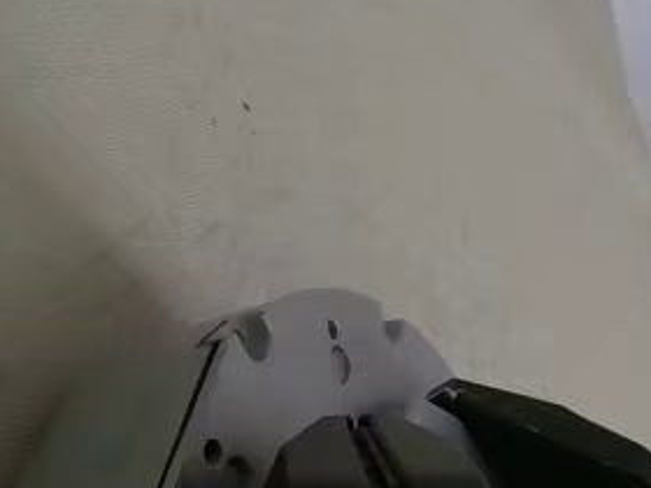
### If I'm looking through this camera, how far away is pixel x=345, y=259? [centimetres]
21

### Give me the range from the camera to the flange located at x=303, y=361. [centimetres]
12

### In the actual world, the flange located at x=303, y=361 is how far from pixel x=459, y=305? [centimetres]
16

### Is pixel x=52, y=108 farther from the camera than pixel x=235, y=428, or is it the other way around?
pixel x=52, y=108

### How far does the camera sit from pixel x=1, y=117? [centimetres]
13

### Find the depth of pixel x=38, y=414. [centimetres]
12

